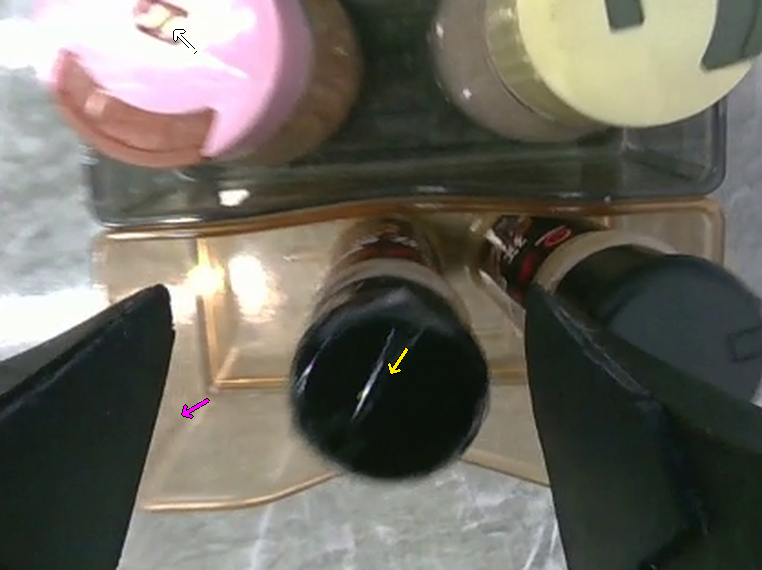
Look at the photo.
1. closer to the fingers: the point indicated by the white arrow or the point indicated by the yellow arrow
point indicated by the yellow arrow
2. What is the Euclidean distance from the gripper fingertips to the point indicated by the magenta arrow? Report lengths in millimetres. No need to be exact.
140
